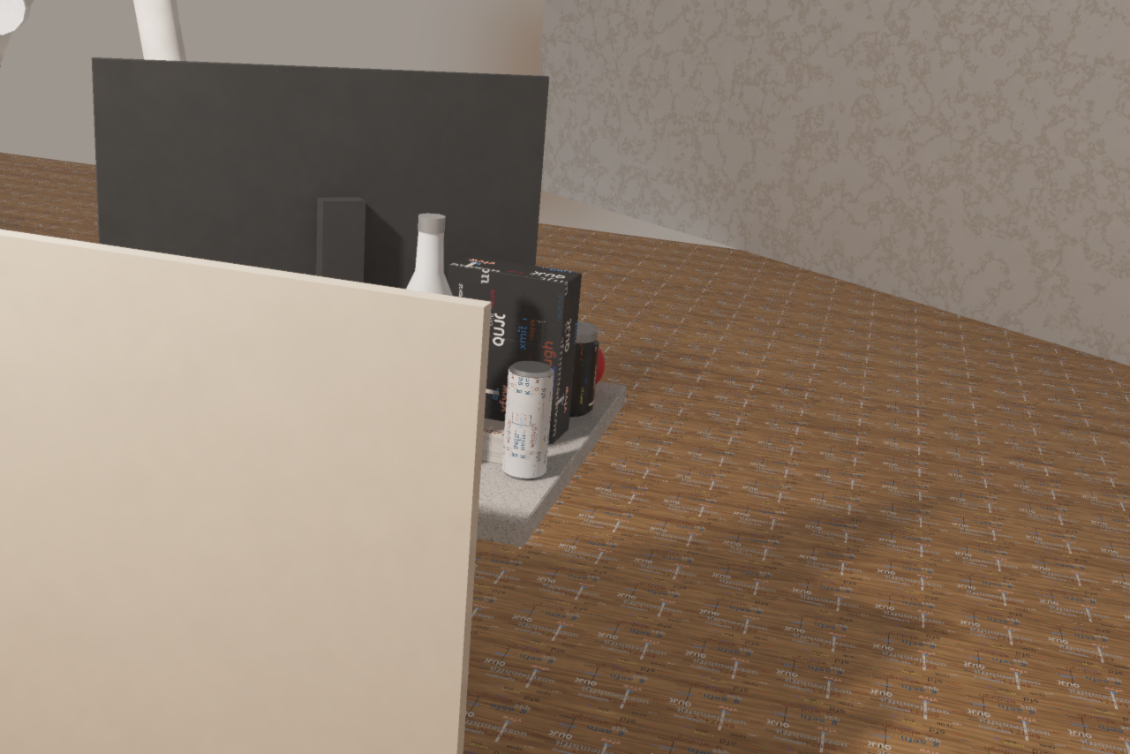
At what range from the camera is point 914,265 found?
17.234 ft

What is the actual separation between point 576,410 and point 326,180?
0.447 metres

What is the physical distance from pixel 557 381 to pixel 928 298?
401.8cm

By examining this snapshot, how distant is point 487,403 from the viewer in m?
1.575

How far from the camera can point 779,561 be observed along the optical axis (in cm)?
275.4

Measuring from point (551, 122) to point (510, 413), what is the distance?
19.175 ft

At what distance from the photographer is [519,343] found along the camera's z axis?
1.537 meters

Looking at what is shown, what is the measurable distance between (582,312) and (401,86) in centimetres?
314.5

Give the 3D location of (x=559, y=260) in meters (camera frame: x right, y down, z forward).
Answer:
(-0.026, -0.521, 5.480)

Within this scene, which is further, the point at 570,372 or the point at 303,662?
the point at 570,372

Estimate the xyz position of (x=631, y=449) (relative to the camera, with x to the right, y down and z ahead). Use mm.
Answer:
(182, 199, 3340)

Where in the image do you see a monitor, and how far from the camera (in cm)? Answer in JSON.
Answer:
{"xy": [317, 164], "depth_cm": 152.4}

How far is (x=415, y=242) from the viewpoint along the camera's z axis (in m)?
1.617

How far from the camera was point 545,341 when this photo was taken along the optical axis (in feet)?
5.000

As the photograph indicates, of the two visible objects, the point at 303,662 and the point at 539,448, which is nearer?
the point at 303,662

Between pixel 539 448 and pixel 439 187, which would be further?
pixel 439 187

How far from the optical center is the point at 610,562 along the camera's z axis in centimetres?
268.3

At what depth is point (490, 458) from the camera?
1486 mm
